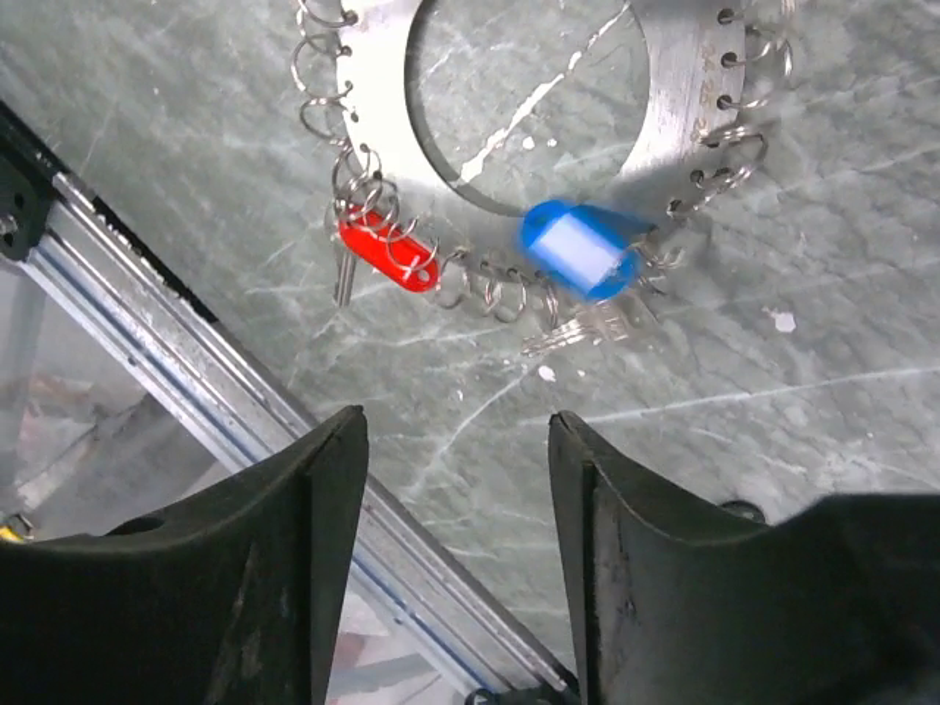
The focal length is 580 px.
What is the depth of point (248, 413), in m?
0.345
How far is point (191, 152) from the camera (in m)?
0.265
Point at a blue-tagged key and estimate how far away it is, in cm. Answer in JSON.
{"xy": [579, 243], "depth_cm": 19.0}
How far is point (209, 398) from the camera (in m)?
0.351
